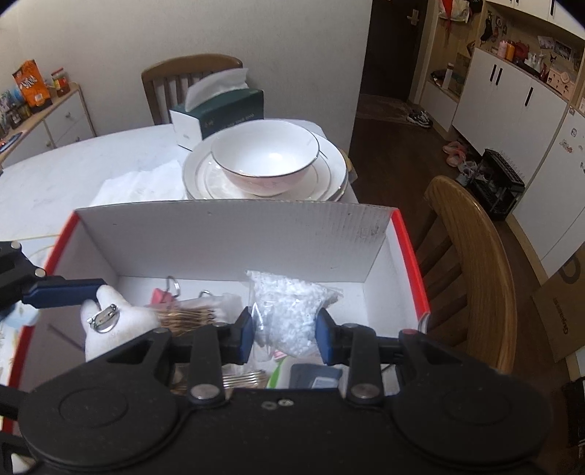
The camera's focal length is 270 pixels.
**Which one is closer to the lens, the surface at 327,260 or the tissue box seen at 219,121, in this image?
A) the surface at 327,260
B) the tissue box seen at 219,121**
A) the surface at 327,260

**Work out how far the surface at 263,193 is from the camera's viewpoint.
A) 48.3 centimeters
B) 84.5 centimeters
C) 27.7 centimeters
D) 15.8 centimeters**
C) 27.7 centimeters

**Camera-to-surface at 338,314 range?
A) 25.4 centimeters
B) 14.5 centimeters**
A) 25.4 centimeters

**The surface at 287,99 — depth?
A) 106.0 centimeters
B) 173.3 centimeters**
A) 106.0 centimeters

